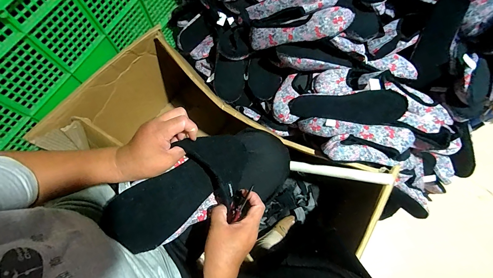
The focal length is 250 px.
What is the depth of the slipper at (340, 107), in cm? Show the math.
Edges: (289, 112), (407, 105)
Real size across the view ≈ 29.9 cm
Apparent size = √((407 - 289)² + (112 - 105)²) = 118 px
Distance from the camera = focal length · real size / apparent size = 250 · 29.9 / 118 = 63.3 cm
